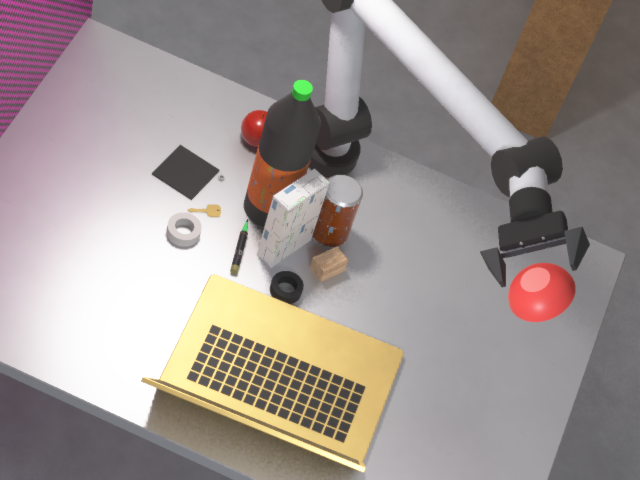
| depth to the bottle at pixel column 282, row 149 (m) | 2.5 |
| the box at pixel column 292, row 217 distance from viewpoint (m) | 2.5 |
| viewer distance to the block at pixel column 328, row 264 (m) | 2.6 |
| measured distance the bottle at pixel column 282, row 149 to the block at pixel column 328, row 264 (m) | 0.2 |
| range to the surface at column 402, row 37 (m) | 2.5 |
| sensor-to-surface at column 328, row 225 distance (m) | 2.6 |
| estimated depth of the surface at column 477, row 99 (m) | 2.5 |
